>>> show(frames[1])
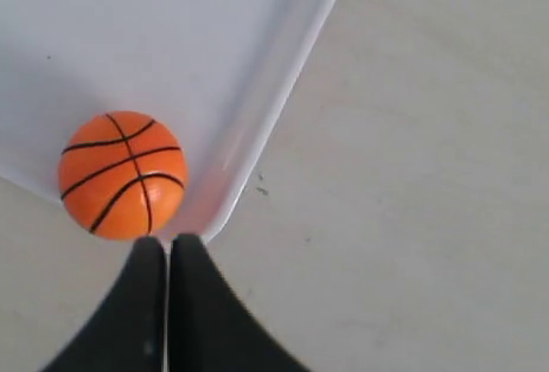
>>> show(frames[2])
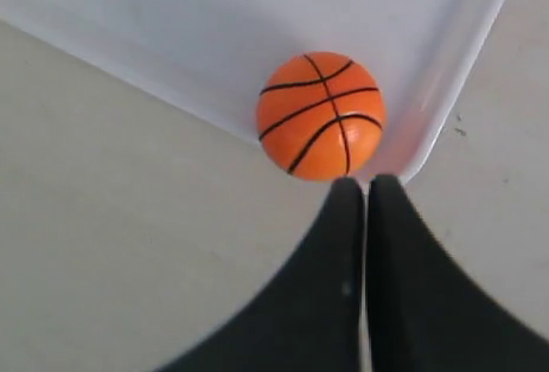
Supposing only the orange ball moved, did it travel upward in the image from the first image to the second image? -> yes
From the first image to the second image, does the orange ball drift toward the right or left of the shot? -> right
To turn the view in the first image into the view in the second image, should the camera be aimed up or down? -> down
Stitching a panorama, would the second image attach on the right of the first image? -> no
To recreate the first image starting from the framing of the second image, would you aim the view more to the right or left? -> right
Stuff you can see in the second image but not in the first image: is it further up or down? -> down
